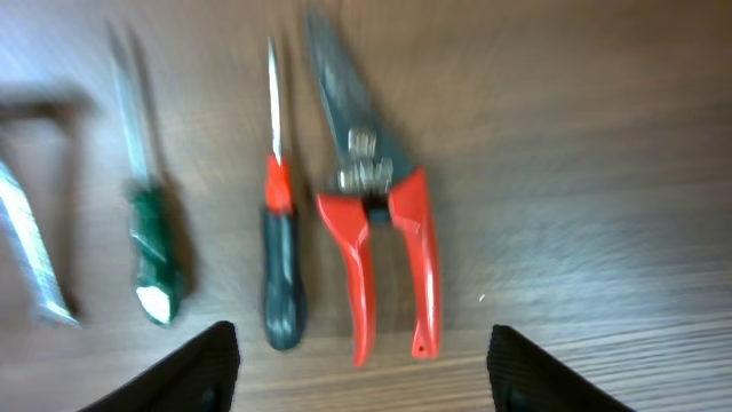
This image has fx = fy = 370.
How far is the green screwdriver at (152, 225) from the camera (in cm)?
17.2
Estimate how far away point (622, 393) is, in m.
0.218
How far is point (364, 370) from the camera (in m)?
0.212
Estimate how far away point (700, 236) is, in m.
0.187
